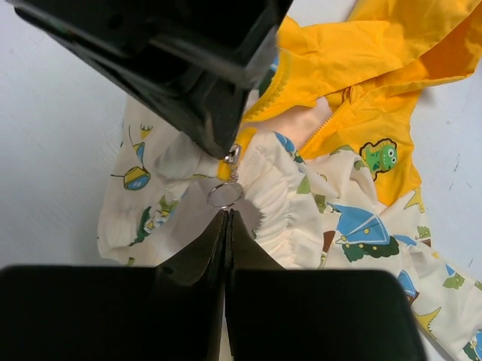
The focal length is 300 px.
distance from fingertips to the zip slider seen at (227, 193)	0.7 inches
